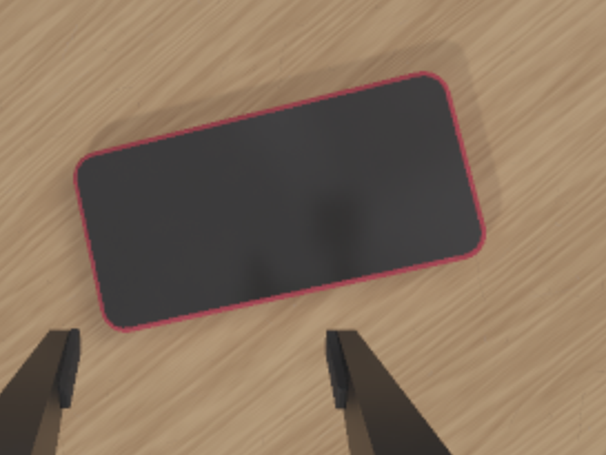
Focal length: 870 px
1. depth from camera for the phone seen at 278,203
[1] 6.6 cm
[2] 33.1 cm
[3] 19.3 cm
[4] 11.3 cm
[2] 33.1 cm
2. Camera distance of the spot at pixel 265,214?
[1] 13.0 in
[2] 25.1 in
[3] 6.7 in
[1] 13.0 in
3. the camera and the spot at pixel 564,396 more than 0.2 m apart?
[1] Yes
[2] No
[1] Yes
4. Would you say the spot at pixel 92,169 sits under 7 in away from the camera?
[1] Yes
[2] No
[2] No
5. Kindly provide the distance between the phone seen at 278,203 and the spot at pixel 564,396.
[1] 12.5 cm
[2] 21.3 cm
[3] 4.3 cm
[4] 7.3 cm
[1] 12.5 cm
